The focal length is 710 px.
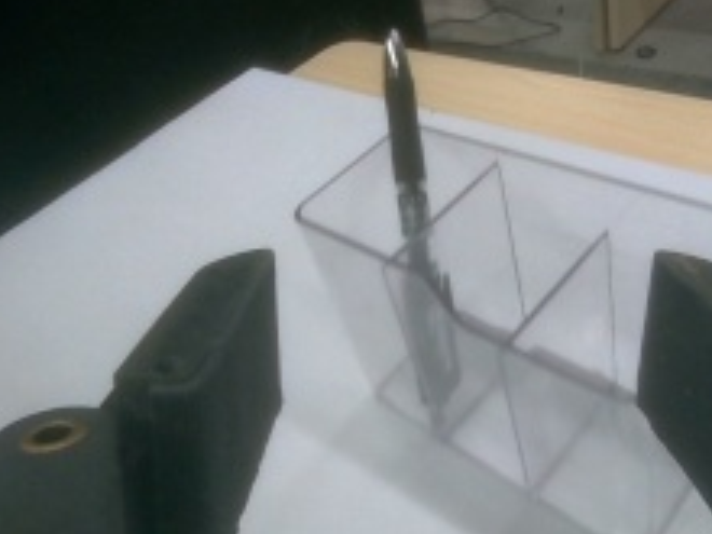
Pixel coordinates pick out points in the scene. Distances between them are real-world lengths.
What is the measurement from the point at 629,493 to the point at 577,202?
0.296ft

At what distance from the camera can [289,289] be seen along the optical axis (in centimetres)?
37.0

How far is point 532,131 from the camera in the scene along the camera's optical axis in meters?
0.46

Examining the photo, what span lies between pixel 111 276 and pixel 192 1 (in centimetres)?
102.1

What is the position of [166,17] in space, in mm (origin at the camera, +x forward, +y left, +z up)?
(1282, 341, 452)

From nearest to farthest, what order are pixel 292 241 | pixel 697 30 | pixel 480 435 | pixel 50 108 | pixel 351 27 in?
pixel 480 435 < pixel 292 241 < pixel 50 108 < pixel 351 27 < pixel 697 30

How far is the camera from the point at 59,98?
3.942 feet

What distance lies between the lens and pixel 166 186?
1.576 ft

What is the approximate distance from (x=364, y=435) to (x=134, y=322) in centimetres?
15.8

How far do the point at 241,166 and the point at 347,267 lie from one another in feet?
0.86

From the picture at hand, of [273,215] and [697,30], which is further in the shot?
[697,30]

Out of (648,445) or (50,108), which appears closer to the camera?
(648,445)

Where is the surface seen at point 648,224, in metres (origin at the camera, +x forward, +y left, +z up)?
(0.206, -0.088, 0.013)

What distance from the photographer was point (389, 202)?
0.862 ft

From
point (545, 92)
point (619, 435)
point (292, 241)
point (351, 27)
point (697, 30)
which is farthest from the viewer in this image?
point (697, 30)

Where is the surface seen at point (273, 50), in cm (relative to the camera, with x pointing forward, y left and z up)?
(142.6, 16.5, 43.9)

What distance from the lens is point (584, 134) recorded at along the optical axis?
438 mm

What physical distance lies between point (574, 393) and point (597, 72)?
1.70m

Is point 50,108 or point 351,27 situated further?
point 351,27

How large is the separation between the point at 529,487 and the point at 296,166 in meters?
0.27

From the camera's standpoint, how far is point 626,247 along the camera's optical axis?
217 mm

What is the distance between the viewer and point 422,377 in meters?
0.25

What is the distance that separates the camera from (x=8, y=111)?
1158mm
